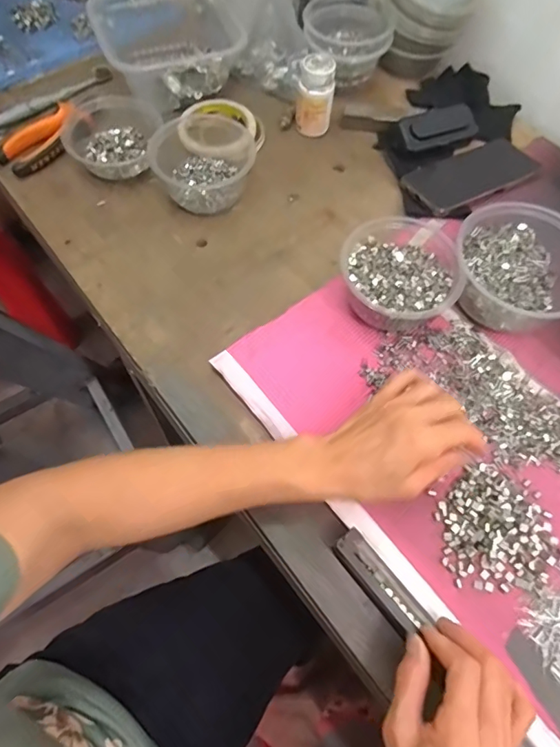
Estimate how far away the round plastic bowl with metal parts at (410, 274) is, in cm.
48.3
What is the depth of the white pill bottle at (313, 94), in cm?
59.9
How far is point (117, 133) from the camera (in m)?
0.56
